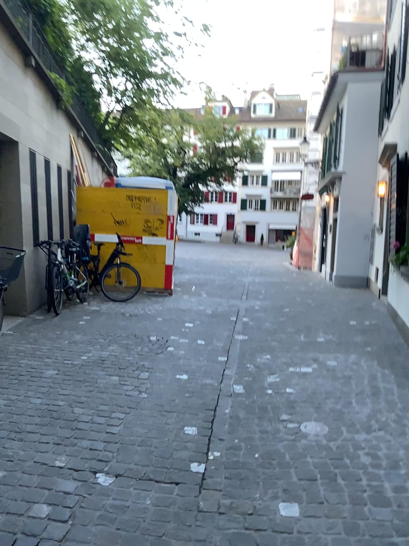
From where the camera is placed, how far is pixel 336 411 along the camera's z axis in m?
3.21

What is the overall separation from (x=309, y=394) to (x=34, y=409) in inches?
80.1

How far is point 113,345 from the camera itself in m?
4.85

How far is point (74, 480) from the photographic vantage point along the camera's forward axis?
230cm

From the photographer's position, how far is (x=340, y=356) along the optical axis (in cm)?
450

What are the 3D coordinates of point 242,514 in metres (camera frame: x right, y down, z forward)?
(0.18, 1.15, 2.11)

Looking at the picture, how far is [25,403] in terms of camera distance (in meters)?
3.21

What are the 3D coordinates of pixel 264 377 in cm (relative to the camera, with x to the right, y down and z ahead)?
(53, 97, 399)

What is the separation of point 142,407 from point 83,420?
1.49ft

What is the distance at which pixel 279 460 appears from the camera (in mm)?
2574

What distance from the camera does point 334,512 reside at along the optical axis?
211 cm

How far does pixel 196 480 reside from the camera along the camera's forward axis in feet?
7.81

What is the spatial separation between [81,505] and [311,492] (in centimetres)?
111

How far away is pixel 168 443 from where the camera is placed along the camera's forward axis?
2750 millimetres

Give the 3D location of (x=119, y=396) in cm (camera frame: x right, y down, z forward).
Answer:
(-64, 98, 343)

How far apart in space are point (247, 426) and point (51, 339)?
2.73 metres
